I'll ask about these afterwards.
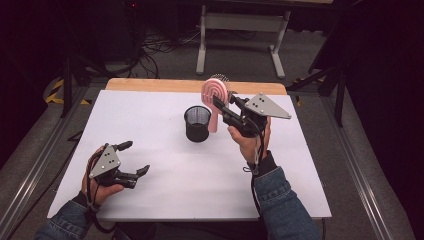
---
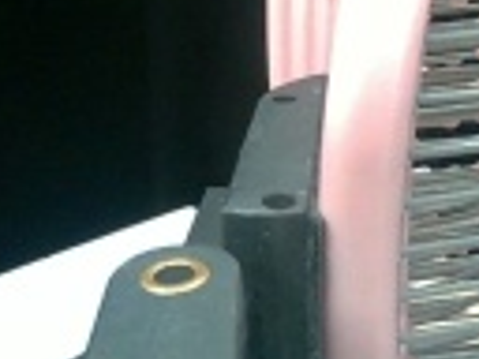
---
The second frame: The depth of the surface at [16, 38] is 4.2 ft.
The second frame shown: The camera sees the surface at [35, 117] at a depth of 4.4 ft.
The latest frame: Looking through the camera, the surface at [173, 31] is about 4.7 ft away.
